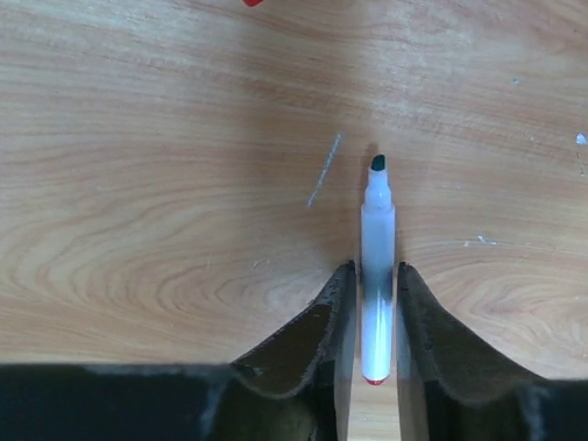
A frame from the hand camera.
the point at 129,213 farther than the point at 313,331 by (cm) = 4.1
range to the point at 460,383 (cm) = 6.7
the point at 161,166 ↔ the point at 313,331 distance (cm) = 5.9
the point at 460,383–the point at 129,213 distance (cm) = 9.7
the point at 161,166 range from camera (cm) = 12.8
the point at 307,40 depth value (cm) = 11.1
